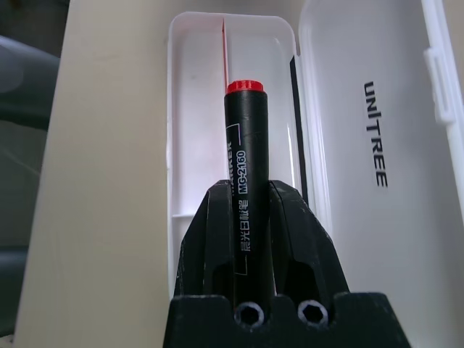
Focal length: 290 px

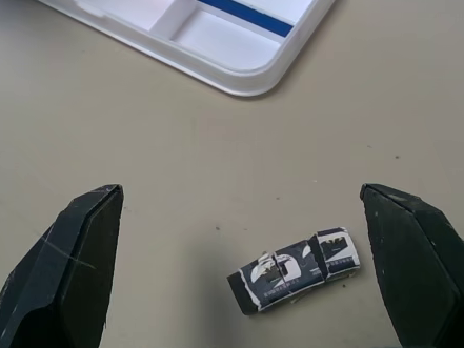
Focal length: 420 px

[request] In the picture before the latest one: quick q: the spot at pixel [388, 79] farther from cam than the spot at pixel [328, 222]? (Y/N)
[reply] N.
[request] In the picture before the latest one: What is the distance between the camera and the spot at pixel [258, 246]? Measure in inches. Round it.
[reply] Close to 4 in.
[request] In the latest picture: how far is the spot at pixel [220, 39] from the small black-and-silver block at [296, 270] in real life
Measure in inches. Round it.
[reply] My estimate is 5 in.
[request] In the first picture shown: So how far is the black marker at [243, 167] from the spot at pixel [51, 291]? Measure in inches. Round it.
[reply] It comes to 5 in.
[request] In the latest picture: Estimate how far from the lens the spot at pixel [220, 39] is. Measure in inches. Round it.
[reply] About 8 in.
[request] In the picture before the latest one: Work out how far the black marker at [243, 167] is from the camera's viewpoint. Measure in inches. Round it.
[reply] 4 in or so.
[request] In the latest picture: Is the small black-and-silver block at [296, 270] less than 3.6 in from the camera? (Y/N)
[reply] N.
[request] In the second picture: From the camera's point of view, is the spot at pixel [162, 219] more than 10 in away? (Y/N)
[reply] N.
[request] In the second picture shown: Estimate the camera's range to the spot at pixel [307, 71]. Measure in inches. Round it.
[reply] Close to 8 in.
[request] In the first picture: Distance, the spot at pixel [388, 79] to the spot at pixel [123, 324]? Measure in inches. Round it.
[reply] I get 7 in.
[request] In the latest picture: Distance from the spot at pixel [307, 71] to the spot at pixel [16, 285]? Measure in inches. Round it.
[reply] I'd say 6 in.
